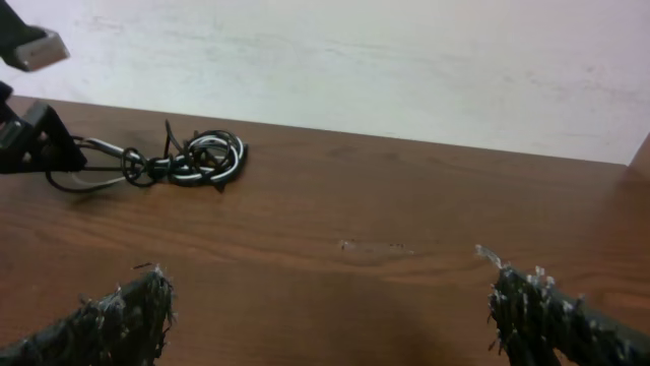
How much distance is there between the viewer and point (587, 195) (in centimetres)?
50.4

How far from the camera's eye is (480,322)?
0.289m

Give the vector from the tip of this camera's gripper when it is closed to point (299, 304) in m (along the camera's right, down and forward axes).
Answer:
(-0.020, 0.073, 0.193)

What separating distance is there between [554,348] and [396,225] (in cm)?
33.4

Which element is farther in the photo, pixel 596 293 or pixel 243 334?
pixel 596 293

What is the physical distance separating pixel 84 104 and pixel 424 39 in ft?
2.032

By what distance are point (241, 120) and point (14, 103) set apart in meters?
0.400

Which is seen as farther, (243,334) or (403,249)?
(403,249)

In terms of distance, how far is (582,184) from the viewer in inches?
21.08

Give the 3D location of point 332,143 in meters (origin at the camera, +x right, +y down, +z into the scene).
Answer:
(0.019, -0.064, 0.571)

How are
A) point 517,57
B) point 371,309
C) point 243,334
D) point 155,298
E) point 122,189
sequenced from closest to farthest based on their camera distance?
point 155,298
point 243,334
point 371,309
point 122,189
point 517,57

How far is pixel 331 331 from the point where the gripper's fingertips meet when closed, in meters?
0.194

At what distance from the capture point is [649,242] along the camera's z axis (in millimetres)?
415

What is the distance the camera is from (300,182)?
455 millimetres

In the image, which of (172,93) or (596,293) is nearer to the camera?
(596,293)

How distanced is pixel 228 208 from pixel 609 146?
68.3cm

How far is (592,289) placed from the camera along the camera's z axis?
13.24 inches

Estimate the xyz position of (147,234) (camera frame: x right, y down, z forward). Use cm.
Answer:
(-18.1, 5.5, 34.1)

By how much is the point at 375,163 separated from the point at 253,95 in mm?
252

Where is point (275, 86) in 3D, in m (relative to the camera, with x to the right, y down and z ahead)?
(-0.082, -0.167, 0.583)

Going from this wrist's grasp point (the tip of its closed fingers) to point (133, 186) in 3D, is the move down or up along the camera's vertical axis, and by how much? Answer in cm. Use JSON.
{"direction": "up", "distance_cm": 2.8}

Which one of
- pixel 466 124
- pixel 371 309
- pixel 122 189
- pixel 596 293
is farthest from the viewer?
pixel 466 124

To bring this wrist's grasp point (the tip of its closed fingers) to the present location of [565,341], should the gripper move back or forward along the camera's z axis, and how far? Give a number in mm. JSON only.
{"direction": "back", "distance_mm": 32}

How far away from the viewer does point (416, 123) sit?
60.2 cm

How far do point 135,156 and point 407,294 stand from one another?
36.7cm

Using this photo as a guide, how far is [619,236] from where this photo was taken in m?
0.420

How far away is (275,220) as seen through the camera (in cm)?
38.2
